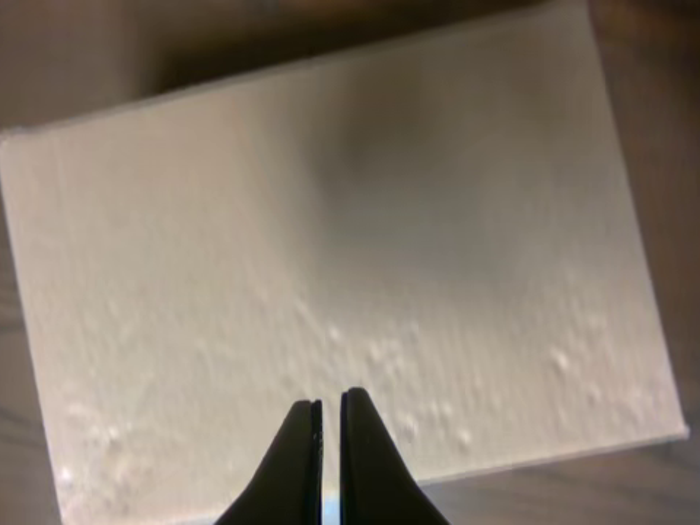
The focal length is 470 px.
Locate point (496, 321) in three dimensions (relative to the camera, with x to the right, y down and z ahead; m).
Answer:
(0.050, 0.020, 0.164)

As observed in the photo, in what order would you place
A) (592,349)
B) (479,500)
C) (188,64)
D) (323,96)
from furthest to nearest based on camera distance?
(479,500)
(188,64)
(592,349)
(323,96)

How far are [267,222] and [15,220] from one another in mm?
86

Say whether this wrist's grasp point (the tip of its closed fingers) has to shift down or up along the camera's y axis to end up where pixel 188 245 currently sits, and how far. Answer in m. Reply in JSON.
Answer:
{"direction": "up", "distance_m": 0.040}

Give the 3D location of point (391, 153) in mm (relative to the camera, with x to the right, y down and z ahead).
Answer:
(13, -35, 151)

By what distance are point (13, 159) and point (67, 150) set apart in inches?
0.73

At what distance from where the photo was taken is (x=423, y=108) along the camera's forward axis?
150 millimetres

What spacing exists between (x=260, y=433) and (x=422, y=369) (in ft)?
0.199

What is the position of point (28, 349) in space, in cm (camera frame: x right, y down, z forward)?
(-19.2, 5.2, 27.0)

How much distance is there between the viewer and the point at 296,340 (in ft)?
0.528

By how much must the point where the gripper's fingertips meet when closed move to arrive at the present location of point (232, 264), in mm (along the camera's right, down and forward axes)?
(-33, -34, 62)

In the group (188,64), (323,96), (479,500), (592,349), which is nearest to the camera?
(323,96)

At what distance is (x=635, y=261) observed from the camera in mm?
165

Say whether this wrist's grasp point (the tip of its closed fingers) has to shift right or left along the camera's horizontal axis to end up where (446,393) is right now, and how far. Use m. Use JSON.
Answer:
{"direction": "right", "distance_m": 0.039}

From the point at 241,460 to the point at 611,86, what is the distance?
9.96 inches

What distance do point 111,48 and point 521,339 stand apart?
0.242 metres

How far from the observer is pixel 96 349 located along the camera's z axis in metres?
0.161

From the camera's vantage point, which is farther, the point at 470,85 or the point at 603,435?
the point at 603,435

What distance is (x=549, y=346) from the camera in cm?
16.8

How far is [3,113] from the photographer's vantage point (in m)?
0.244

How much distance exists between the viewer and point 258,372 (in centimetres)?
16.2

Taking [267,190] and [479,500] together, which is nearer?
[267,190]

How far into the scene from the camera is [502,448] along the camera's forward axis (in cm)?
17.0

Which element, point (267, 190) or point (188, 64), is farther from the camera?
point (188, 64)

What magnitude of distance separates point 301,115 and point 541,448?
141mm

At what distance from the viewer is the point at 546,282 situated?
0.540 feet

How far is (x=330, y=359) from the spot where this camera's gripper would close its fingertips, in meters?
0.067
